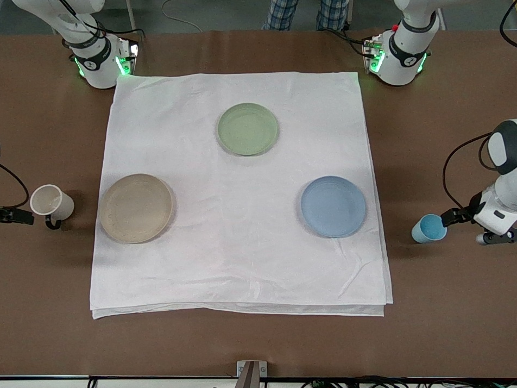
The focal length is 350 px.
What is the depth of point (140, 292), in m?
1.028
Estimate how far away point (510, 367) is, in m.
0.949
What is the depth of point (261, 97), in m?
1.253
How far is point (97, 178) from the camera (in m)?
1.168
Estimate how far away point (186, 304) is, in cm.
100.8
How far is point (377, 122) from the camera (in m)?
1.223
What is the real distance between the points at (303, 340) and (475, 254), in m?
0.585
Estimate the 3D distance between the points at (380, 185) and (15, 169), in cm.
121.3
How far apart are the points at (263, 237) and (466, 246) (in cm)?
61.9
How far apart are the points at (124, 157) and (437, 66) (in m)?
1.185
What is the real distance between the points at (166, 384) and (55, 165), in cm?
78.9
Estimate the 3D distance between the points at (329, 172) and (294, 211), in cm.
18.1
